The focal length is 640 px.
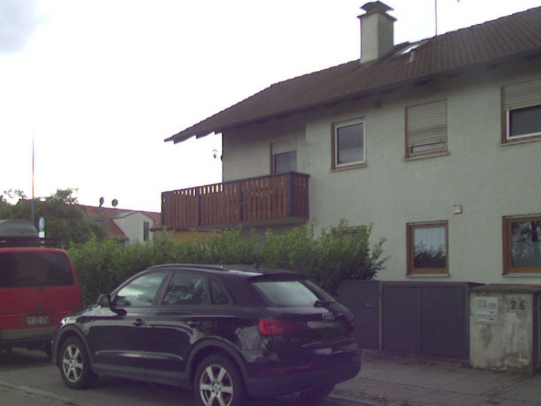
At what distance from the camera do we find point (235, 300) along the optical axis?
21.8ft

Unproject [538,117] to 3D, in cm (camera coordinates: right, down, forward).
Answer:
(561, -171, 1407)

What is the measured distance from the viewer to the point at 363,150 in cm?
1667

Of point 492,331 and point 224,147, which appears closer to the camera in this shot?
point 492,331

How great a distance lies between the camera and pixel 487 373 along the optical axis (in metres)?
9.47

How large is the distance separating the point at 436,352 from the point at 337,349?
158 inches

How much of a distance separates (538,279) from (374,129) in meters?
5.30

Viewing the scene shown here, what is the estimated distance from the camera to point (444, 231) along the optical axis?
15.1 m

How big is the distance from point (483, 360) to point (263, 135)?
38.3 feet

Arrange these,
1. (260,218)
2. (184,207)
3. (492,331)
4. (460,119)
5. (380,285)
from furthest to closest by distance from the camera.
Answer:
(184,207)
(260,218)
(460,119)
(380,285)
(492,331)

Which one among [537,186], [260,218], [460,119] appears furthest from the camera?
[260,218]

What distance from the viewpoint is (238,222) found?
18179mm

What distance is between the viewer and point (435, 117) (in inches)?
610

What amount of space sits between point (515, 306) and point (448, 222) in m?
5.70

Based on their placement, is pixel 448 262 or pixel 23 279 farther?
pixel 448 262

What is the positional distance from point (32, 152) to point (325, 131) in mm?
8786

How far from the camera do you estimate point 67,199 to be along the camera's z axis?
31.0 meters

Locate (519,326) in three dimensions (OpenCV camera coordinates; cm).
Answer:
(354, 172, 926)

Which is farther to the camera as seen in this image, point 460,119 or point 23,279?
point 460,119

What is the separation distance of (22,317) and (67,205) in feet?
74.0

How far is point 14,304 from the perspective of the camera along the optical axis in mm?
9593

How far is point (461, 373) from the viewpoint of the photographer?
9.62m

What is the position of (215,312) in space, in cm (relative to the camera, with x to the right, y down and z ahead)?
(-55, 107, 631)
